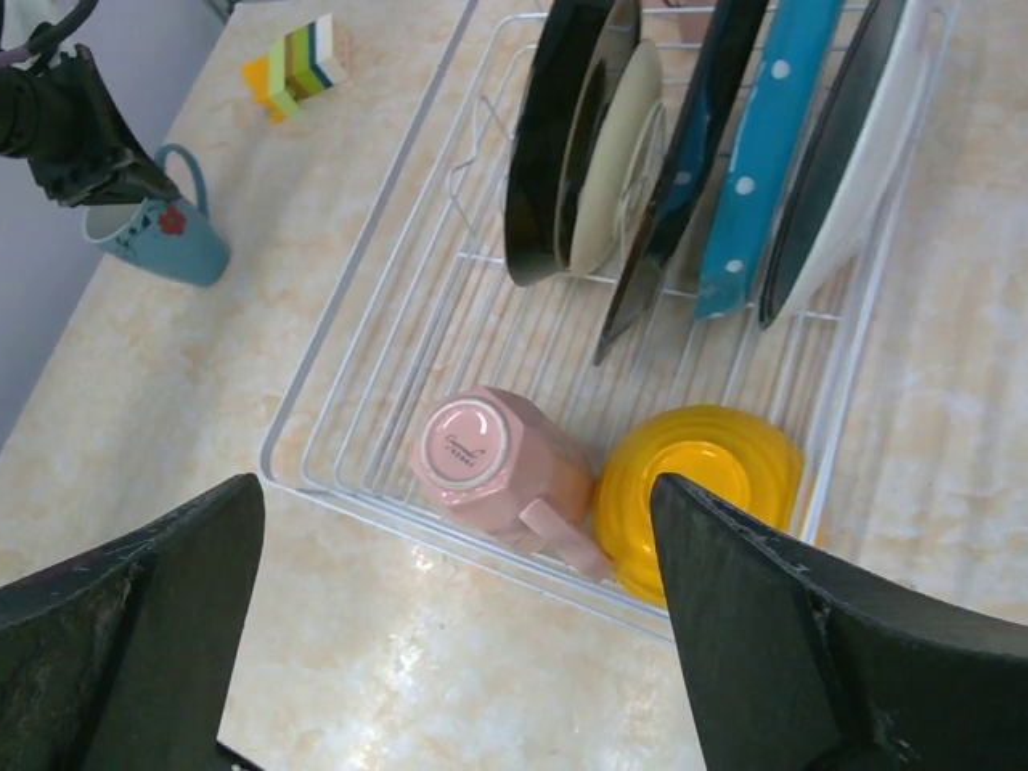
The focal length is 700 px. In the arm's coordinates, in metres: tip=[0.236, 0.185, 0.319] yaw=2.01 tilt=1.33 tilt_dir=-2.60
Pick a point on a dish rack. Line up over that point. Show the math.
Dish rack: at (431, 330)
Where the gripper would land: (665, 635)
Offset right in the picture ~ -0.155 m
Offset up in the picture ~ 0.235 m
Picture right, in the arm's axes = (cos(yaw), sin(yaw)) = (cos(2.01), sin(2.01)) = (-0.425, 0.905)
Picture up, in the arm's axes = (-sin(yaw), cos(yaw)) = (-0.905, -0.425)
Move = offset right * picture right + offset up * picture up = -0.155 * (-0.425, 0.905) + 0.235 * (-0.905, -0.425) = (-0.147, -0.240) m
New position = tip + move = (0.236, 0.185) + (-0.147, -0.240) = (0.089, -0.055) m
Length of the move = sqrt((-0.147)**2 + (-0.240)**2) = 0.281 m
Lined up before the move (within 0.02 m)? 0.281 >= 0.02, so no
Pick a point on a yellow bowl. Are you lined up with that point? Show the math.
Yellow bowl: at (713, 445)
Where the gripper would land: (665, 635)
Offset right in the picture ~ 0.046 m
Offset up in the picture ~ 0.086 m
Picture right, in the arm's axes = (cos(yaw), sin(yaw)) = (cos(2.01), sin(2.01)) = (-0.425, 0.905)
Picture up, in the arm's axes = (-sin(yaw), cos(yaw)) = (-0.905, -0.425)
Move = offset right * picture right + offset up * picture up = 0.046 * (-0.425, 0.905) + 0.086 * (-0.905, -0.425) = (-0.097, 0.005) m
New position = tip + move = (0.236, 0.185) + (-0.097, 0.005) = (0.139, 0.190) m
Length of the move = sqrt((-0.097)**2 + 0.005**2) = 0.097 m
Lined up (within 0.02 m)? 0.097 >= 0.02, so no
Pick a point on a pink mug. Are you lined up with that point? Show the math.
Pink mug: at (497, 461)
Where the gripper would land: (665, 635)
Offset right in the picture ~ -0.054 m
Offset up in the picture ~ 0.069 m
Picture right, in the arm's axes = (cos(yaw), sin(yaw)) = (cos(2.01), sin(2.01)) = (-0.425, 0.905)
Picture up, in the arm's axes = (-sin(yaw), cos(yaw)) = (-0.905, -0.425)
Move = offset right * picture right + offset up * picture up = -0.054 * (-0.425, 0.905) + 0.069 * (-0.905, -0.425) = (-0.039, -0.078) m
New position = tip + move = (0.236, 0.185) + (-0.039, -0.078) = (0.197, 0.107) m
Length of the move = sqrt((-0.039)**2 + (-0.078)**2) = 0.087 m
Lined up (within 0.02 m)? 0.087 >= 0.02, so no
